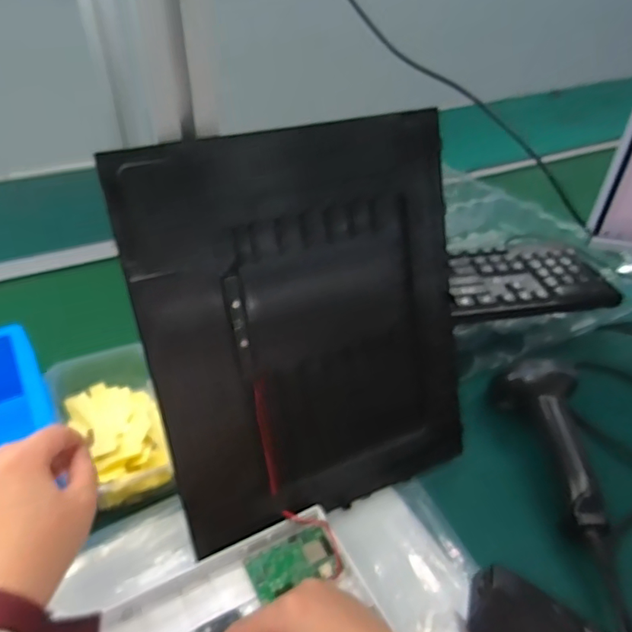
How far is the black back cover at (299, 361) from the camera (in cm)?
37.0
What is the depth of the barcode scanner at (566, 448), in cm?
43.3
